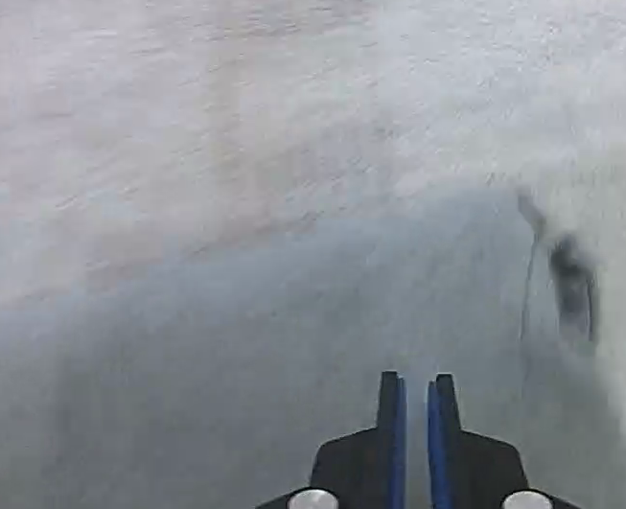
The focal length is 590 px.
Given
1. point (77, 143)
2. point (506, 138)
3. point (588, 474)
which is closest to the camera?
point (588, 474)

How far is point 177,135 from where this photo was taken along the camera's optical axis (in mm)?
243

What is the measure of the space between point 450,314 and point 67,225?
0.569 feet

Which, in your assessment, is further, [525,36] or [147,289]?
[147,289]

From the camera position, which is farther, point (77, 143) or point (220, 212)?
point (77, 143)

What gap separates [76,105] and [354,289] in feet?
0.537

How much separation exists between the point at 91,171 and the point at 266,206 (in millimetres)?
91

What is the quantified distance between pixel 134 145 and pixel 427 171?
12.8 centimetres

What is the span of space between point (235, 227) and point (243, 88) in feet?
0.190

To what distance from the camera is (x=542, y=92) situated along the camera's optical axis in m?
0.200

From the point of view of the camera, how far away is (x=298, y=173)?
224 mm

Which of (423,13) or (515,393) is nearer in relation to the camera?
(515,393)

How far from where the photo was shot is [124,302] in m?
0.238

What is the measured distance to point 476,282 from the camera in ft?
0.644

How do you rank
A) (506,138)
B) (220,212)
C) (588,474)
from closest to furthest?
(588,474) → (506,138) → (220,212)

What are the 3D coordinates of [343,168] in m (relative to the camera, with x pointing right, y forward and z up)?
(0.011, 0.219, 0.032)

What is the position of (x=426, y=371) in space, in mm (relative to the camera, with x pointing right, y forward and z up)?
(37, 193, -39)

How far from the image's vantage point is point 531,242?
0.636 feet

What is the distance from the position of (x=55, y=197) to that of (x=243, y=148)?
0.100m

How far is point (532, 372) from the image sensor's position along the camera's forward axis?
7.28 inches

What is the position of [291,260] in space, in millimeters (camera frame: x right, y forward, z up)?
(-8, 218, -2)

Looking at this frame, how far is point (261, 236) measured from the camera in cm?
22.5

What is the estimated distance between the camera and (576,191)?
192 millimetres
